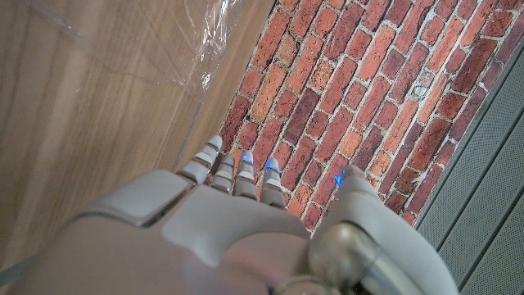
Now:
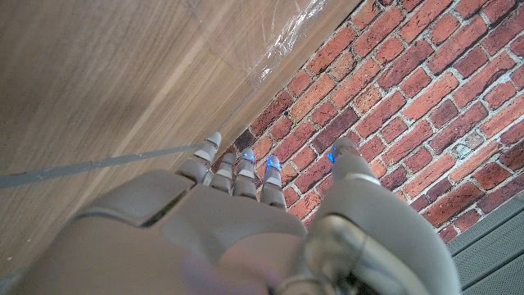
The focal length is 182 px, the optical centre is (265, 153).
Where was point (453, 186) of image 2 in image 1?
[423, 127]
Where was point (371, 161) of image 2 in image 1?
[345, 133]
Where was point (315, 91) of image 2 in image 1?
[269, 84]
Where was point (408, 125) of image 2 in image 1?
[367, 86]
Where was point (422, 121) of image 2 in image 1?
[377, 78]
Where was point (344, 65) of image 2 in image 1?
[288, 50]
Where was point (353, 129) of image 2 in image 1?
[318, 109]
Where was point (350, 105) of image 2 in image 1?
[308, 86]
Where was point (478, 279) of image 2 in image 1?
[467, 200]
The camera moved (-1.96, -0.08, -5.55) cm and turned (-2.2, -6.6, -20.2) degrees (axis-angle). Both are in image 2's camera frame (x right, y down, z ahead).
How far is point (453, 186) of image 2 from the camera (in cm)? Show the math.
Same point in image 1: (423, 127)
Lens distortion: small
Corrected for the turn = (423, 127) rotated by (2.2, 6.6, 20.2) degrees = (464, 183)
Disparity in x = 464 − 453 = 11 px
Pixels from centre = 464 − 265 = 199 px
Depth = (focal length × move right − pixels from centre × move ahead) ÷ disparity = (182 × (-1.96) − 199 × (-5.55)) ÷ 11 = (-356.72 − (-1104.45)) ÷ 11 = 747.73 ÷ 11 = 68.0 cm
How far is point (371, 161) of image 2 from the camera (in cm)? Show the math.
Same point in image 1: (345, 133)
Lens distortion: small
Corrected for the turn = (345, 133) rotated by (2.2, 6.6, 20.2) degrees = (375, 159)
Disparity in x = 375 − 371 = 4 px, too small to triangulate
Depth ≈ 67.5 cm
